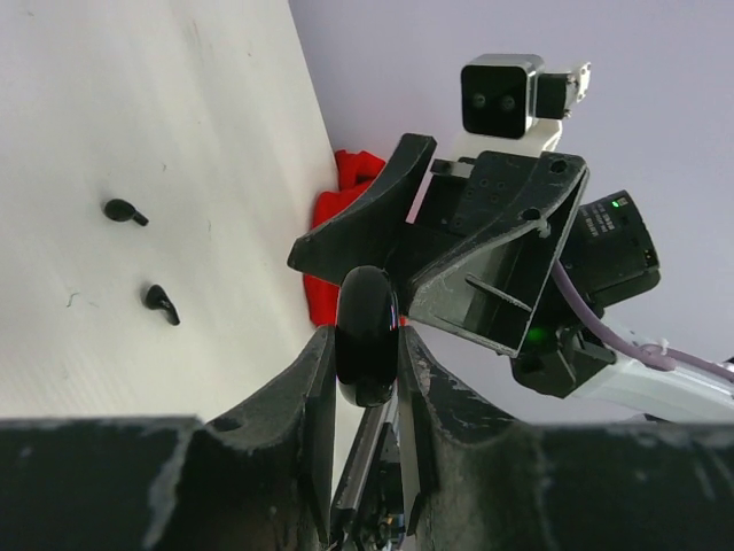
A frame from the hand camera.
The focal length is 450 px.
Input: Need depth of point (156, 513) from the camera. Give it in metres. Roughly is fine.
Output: Approx. 0.03 m
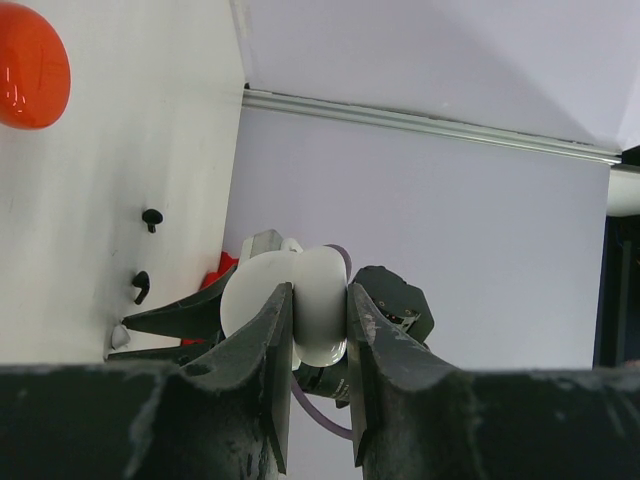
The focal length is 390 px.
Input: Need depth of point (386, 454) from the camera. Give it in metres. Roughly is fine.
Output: Approx. 0.07 m
